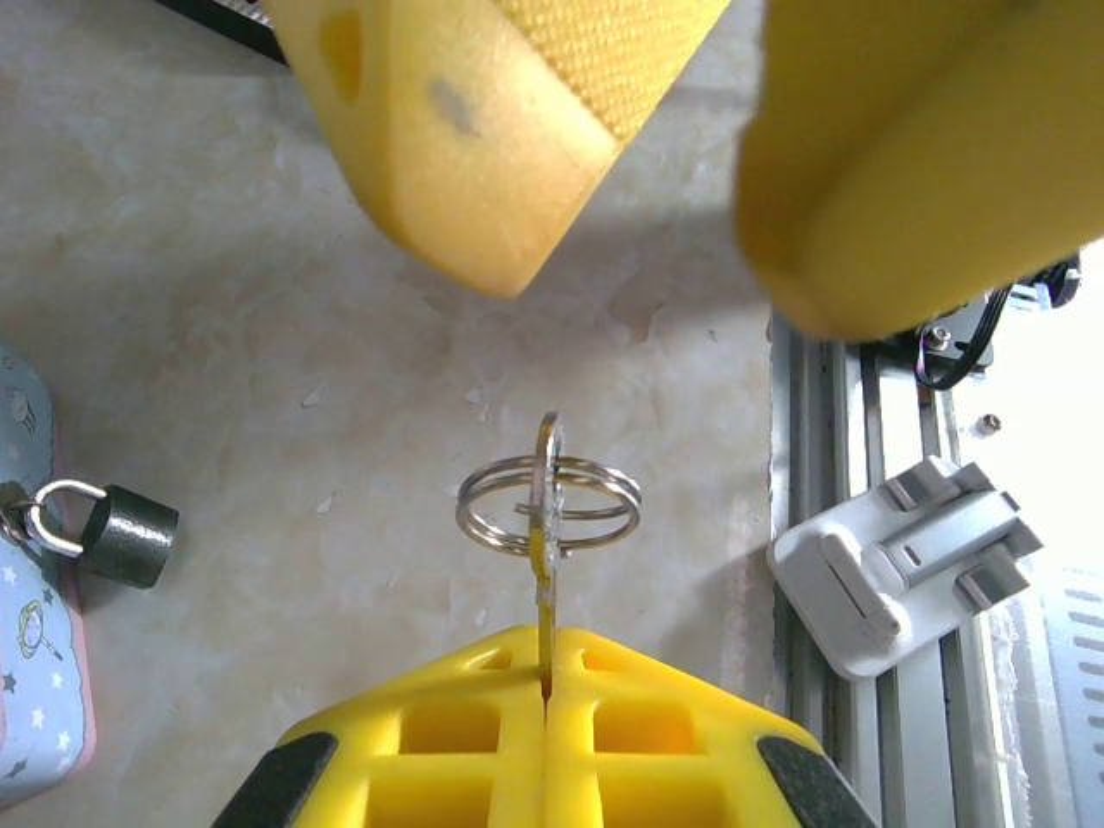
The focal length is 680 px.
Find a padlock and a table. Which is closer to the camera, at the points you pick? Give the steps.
Padlock: at (109, 530), depth ~ 24.3 cm
Table: at (261, 311), depth ~ 32.5 cm
Compare the depths: 24.3 < 32.5
Closer: padlock
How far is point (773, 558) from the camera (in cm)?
28.9
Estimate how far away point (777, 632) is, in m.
0.28
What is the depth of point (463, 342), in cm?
33.0
